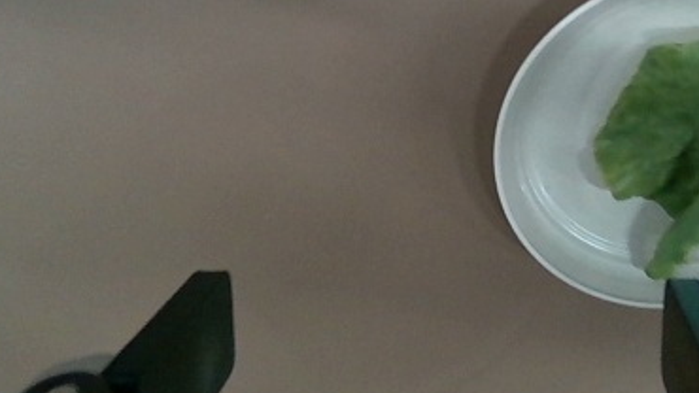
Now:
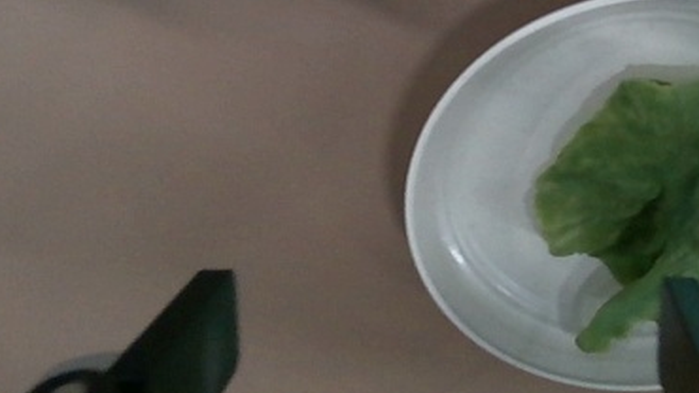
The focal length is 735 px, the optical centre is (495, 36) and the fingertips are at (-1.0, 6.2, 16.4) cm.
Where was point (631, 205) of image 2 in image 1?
[672, 148]
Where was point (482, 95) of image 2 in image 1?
[541, 76]
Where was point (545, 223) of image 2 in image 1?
[605, 174]
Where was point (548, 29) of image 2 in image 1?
[585, 15]
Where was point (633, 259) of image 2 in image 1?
[681, 195]
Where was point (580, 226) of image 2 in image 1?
[634, 172]
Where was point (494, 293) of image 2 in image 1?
[574, 241]
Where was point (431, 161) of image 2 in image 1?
[509, 137]
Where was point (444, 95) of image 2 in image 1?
[512, 81]
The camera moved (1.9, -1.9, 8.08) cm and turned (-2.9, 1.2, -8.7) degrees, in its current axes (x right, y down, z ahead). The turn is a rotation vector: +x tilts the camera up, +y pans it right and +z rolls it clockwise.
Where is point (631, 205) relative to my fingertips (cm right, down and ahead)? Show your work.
In image 1: (672, 148)
Lens distortion: small
Corrected for the turn = (672, 148) rotated by (2.9, -1.2, 8.7) degrees = (639, 134)
Parallax in y = 134 − 205 = -71 px
Pixels from centre = 134 − 36 = 98 px
Depth = (focal length × move down − pixels from centre × move ahead) ÷ parallax = (735 × (-1.9) − 98 × 8.08) ÷ (-71) = (-1396.5 − 791.84) ÷ (-71) = -2188.34 ÷ (-71) = 30.8 cm
Right of the camera = (x − centre x) × depth ÷ focal length = (631 − 495) × 30.8 ÷ 735 = 5.7 cm
Down from the camera = (y − centre y) × depth ÷ focal length = (205 − 36) × 30.8 ÷ 735 = 7.1 cm
Offset = (right, down, depth) − fingertips = (5.7, 7.1, 30.8) − (-1.0, 6.2, 16.4) = (6.7, 0.9, 14.4) cm
Between the fingers? no
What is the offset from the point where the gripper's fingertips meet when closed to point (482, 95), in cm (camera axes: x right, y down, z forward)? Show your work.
In image 1: (541, 76)
Lens distortion: small
Corrected for the turn = (541, 76) rotated by (2.9, -1.2, 8.7) degrees = (522, 44)
Parallax in y = 44 − 95 = -51 px
Pixels from centre = 44 − 36 = 8 px
Depth = (focal length × move down − pixels from centre × move ahead) ÷ parallax = (735 × (-1.9) − 8 × 8.08) ÷ (-51) = (-1396.5 − 64.64) ÷ (-51) = -1461.14 ÷ (-51) = 28.6 cm
Right of the camera = (x − centre x) × depth ÷ focal length = (482 − 495) × 28.6 ÷ 735 = -0.5 cm
Down from the camera = (y − centre y) × depth ÷ focal length = (95 − 36) × 28.6 ÷ 735 = 2.3 cm
Offset = (right, down, depth) − fingertips = (-0.5, 2.3, 28.6) − (-1.0, 6.2, 16.4) = (0.5, -3.9, 12.2) cm
Between the fingers? no
